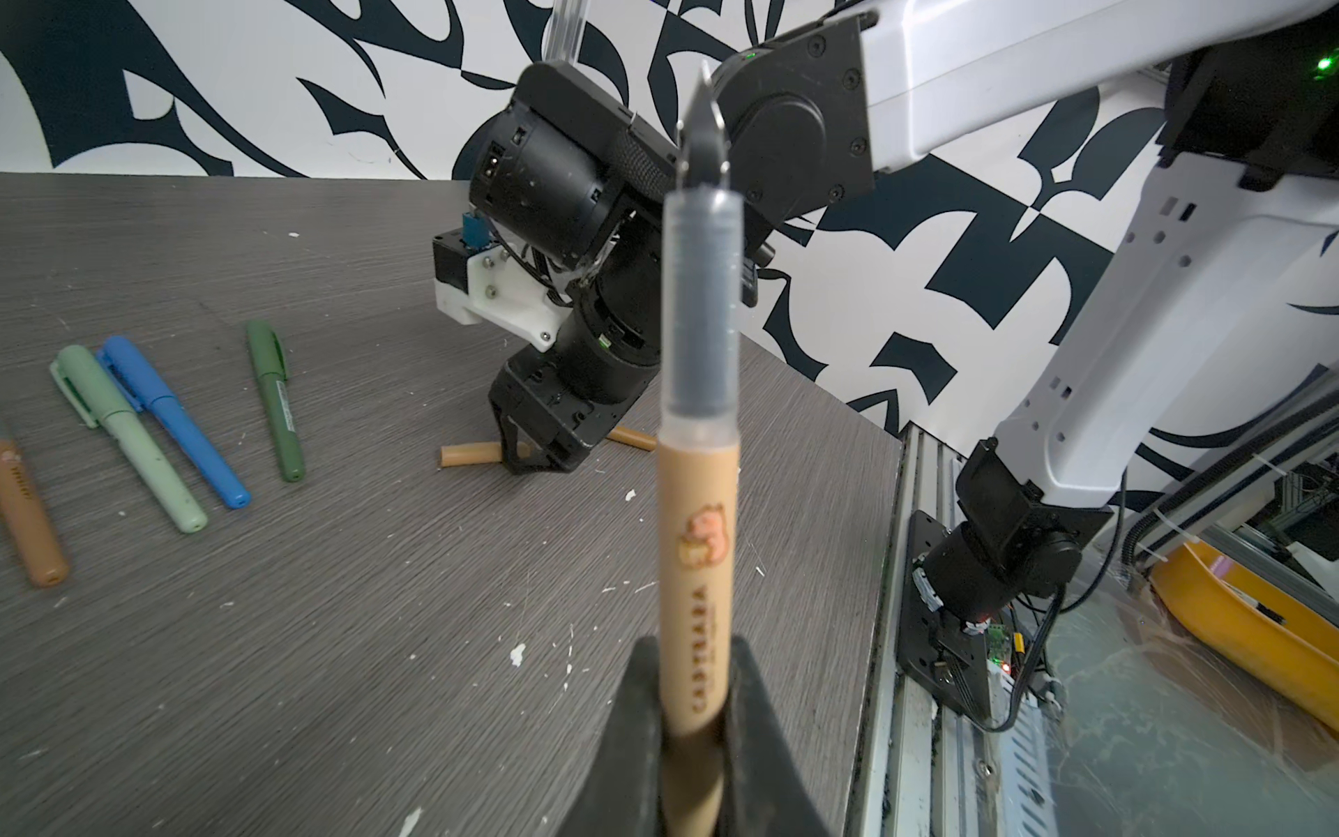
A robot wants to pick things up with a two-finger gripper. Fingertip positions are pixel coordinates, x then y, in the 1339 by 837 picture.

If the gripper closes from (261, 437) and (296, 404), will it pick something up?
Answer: No

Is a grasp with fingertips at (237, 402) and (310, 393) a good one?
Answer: Yes

